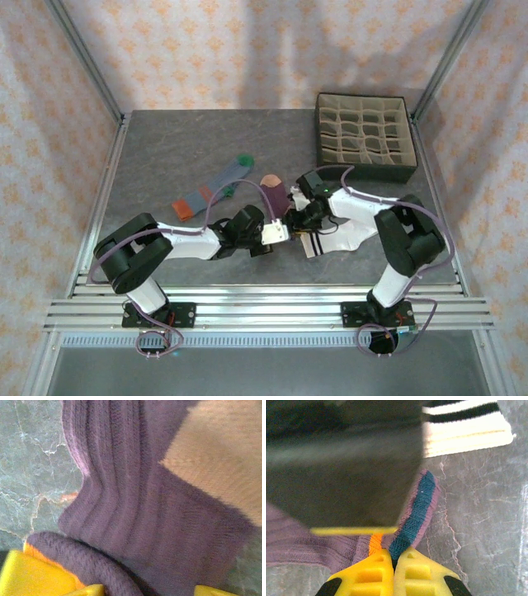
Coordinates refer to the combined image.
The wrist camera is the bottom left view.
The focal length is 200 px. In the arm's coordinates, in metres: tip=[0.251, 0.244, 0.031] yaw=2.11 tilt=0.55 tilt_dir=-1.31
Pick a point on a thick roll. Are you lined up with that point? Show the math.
Thick roll: pixel (112, 588)
Spot straight below the gripper: (150, 594)
Offset right in the picture ≈ -0.014 m
Offset up in the picture ≈ 0.005 m
Picture right, in the arm's axes = (cos(yaw), sin(yaw)) = (cos(2.11), sin(2.11)) = (-0.513, 0.858)
Picture up, in the arm's axes = (-sin(yaw), cos(yaw)) = (-0.858, -0.513)
Move = offset right × picture right + offset up × picture up = -0.014 × (-0.513, 0.858) + 0.005 × (-0.858, -0.513) = (0.003, -0.015) m
Goal = tip + move = (0.251, 0.244) + (0.003, -0.015) = (0.254, 0.229) m
Distance to move = √(0.003² + (-0.015)²) = 0.015 m
Lined up (within 0.02 m)? 0.015 < 0.02, so yes
